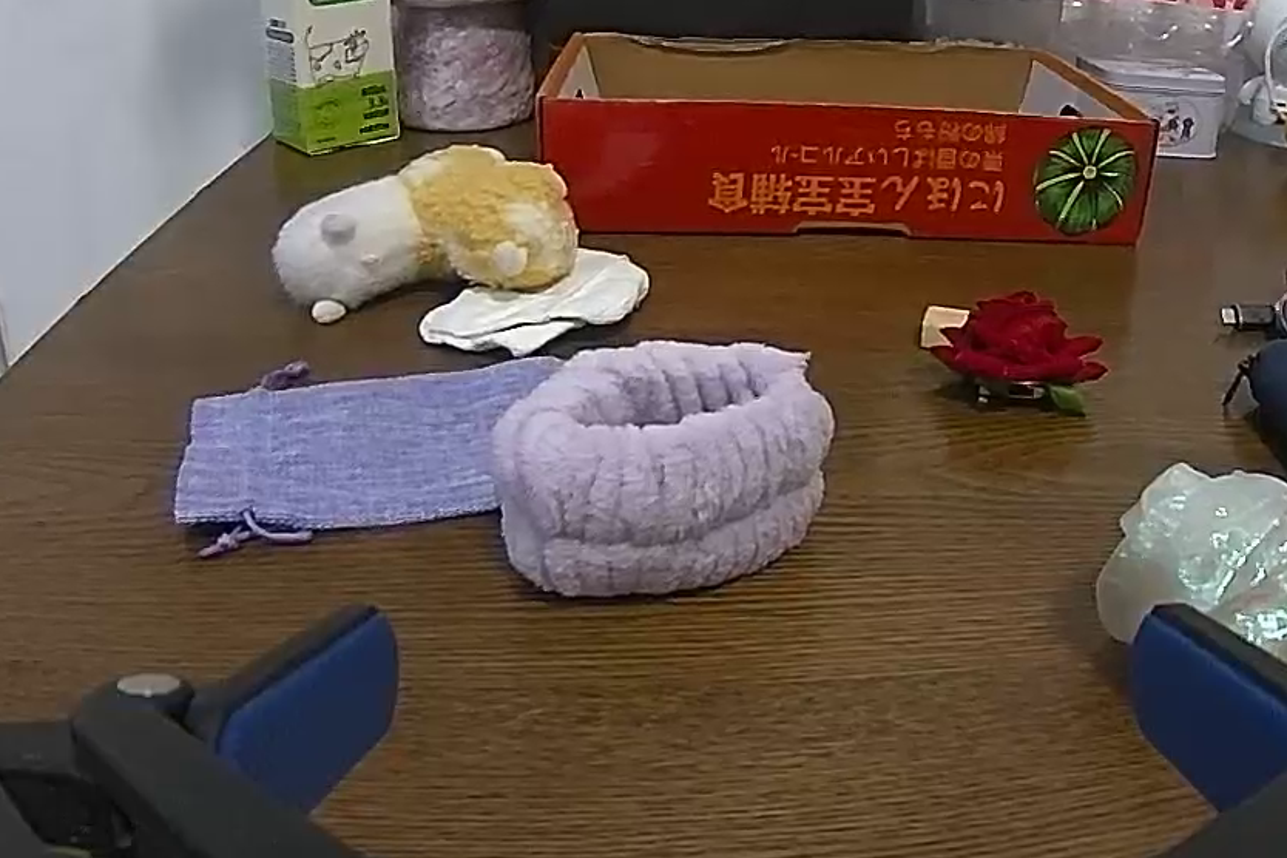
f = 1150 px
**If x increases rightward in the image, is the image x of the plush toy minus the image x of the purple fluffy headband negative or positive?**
negative

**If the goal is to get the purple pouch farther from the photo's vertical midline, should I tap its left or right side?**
right

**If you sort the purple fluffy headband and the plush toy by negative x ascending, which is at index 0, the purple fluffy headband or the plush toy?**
the purple fluffy headband

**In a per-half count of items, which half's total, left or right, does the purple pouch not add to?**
right

